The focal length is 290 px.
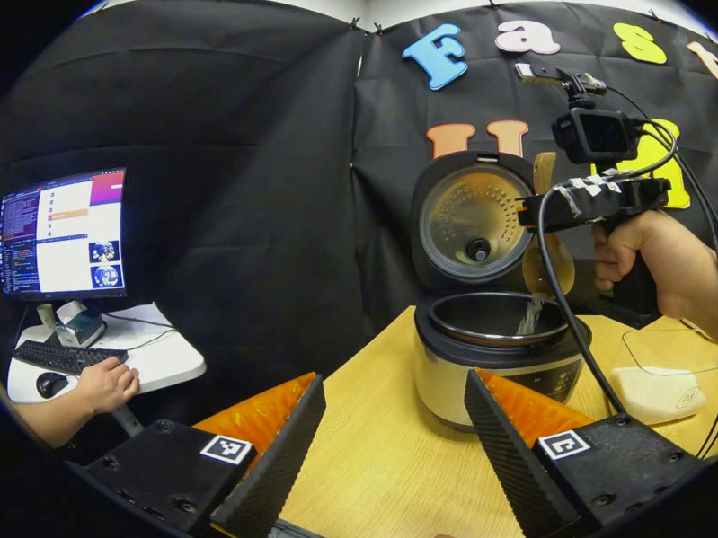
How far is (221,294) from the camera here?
0.815 m

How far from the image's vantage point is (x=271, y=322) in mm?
887

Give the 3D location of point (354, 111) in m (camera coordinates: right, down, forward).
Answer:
(-0.036, -0.654, 0.903)

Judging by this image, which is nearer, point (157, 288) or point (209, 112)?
point (209, 112)

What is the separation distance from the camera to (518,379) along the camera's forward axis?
0.228 m

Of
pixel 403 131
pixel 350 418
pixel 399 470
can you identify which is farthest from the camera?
pixel 403 131

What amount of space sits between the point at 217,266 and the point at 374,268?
0.514 m

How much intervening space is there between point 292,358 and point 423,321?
2.336 ft

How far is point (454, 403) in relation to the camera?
10.68 inches

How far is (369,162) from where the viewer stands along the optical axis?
881 millimetres

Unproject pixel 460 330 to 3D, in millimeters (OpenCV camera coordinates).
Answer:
(110, 78, 292)

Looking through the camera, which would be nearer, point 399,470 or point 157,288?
point 399,470

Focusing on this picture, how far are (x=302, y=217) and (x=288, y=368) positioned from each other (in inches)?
23.02

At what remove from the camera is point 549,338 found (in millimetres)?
240

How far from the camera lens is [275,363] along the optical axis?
90.9 cm

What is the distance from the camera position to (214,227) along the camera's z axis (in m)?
0.779

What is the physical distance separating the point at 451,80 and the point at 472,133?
0.253 metres

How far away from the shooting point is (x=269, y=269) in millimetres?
860

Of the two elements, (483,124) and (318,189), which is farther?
(318,189)

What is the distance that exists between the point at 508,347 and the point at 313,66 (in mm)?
1106

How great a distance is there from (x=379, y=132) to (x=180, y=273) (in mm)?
827

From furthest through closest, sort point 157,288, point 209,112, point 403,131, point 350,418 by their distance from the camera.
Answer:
point 403,131 > point 157,288 > point 209,112 > point 350,418

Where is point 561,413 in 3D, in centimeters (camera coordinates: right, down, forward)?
(7.6, 6.7, 7.7)
